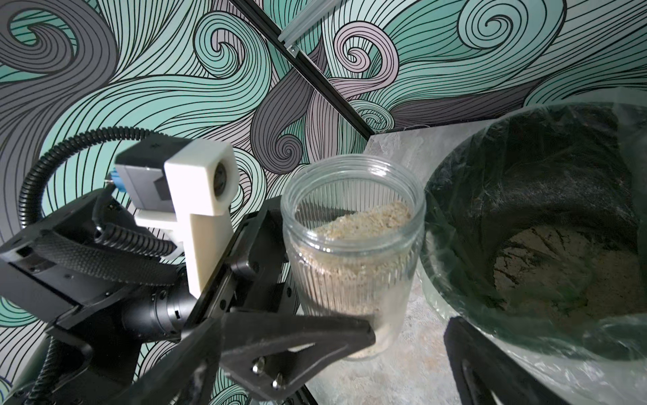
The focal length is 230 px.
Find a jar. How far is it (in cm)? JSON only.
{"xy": [353, 276], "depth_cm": 10.9}
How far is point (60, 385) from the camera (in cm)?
14.6
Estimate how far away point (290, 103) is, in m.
0.683
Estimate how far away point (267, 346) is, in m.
0.110
